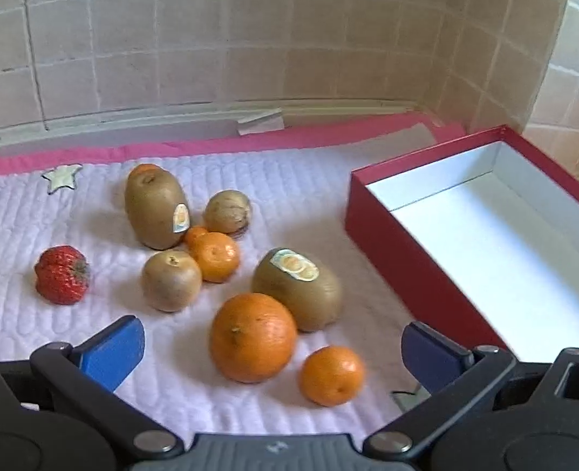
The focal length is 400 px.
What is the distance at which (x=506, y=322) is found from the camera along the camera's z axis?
0.991 ft

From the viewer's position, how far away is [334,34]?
0.458 meters

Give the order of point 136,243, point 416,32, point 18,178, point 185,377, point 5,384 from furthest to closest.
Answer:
point 416,32
point 18,178
point 136,243
point 185,377
point 5,384

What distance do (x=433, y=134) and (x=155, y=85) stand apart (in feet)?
1.164

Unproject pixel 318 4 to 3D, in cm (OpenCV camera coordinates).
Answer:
(3.6, -27.4, 42.4)

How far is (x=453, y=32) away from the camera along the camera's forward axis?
464 millimetres

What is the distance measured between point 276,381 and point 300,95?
0.375 m

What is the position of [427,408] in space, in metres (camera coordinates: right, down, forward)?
(0.025, 0.031, 0.066)

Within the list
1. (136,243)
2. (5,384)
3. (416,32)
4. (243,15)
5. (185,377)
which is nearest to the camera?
(5,384)

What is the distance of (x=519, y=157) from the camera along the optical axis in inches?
15.56

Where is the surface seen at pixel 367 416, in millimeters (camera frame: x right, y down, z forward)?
(53, 121, 249)

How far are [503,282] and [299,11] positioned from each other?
1.212ft

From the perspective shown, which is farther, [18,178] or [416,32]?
[416,32]

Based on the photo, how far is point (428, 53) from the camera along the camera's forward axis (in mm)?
509

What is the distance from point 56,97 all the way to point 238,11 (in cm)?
23.8

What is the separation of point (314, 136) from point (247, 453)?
0.467 metres

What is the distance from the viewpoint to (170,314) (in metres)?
0.290

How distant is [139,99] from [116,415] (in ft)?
1.490

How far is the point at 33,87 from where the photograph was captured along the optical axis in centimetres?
38.2

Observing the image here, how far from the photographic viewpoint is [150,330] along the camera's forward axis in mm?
275

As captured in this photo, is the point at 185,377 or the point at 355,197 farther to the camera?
the point at 355,197

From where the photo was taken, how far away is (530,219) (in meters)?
0.386

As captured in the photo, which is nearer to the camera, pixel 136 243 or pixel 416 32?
pixel 136 243
